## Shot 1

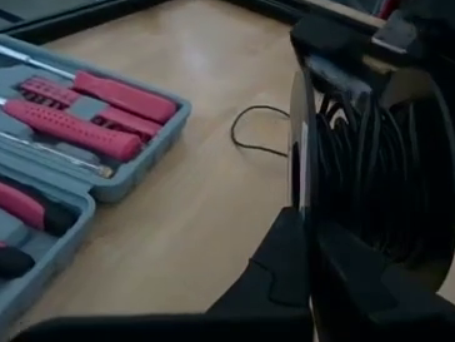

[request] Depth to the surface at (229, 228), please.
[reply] approx. 28.2 cm
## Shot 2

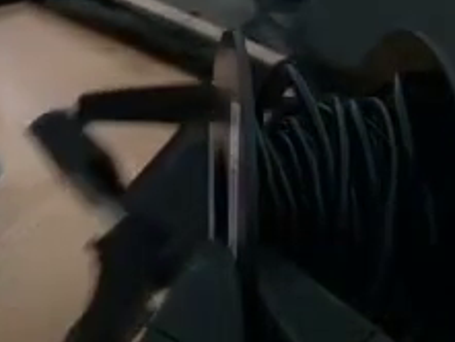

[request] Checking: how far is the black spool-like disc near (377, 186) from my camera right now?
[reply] approx. 12.5 cm
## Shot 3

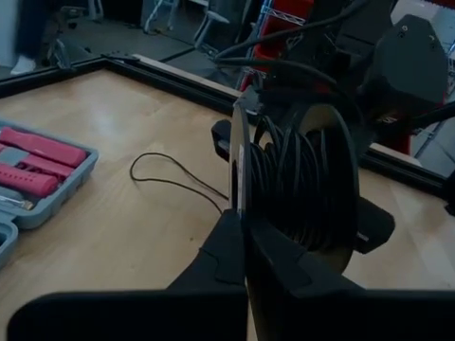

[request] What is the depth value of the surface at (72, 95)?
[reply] approx. 48.7 cm
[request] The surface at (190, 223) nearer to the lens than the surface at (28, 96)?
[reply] yep
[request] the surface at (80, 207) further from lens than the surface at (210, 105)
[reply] nope
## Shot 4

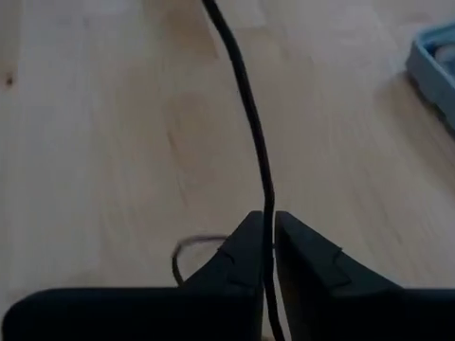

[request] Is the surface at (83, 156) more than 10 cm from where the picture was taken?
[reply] yep
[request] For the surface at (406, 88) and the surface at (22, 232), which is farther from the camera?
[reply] the surface at (406, 88)
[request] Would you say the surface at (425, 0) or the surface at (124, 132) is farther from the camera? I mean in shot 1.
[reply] the surface at (124, 132)
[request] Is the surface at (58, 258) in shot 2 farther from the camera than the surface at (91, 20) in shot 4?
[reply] yep
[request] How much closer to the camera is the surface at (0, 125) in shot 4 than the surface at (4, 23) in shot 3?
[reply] 190.1 cm
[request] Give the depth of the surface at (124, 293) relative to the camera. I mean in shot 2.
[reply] approx. 24.4 cm
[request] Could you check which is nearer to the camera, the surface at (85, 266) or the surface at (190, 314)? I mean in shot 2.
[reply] the surface at (190, 314)
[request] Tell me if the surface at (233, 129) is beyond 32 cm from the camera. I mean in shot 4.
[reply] nope
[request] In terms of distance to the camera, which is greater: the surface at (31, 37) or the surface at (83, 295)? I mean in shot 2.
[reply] the surface at (31, 37)
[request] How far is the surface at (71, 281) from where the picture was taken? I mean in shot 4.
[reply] approx. 14.6 cm
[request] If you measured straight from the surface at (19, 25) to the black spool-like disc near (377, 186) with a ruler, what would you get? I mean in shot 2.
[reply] approx. 55.1 cm
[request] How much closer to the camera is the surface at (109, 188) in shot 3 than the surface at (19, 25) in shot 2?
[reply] 28.0 cm
